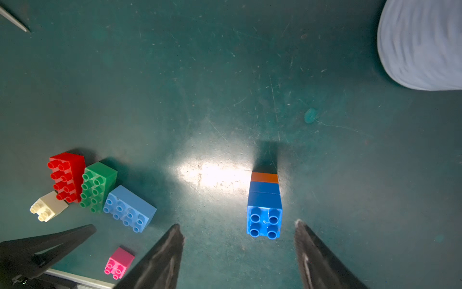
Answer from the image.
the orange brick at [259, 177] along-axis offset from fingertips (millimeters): 94
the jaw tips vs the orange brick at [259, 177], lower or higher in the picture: lower
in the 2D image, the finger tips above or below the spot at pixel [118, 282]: above
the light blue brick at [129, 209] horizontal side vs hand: left
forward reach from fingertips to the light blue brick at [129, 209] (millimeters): 102
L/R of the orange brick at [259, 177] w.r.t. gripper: right
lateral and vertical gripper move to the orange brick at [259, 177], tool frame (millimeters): right 31, down 32
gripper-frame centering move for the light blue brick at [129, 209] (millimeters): left 147, down 92
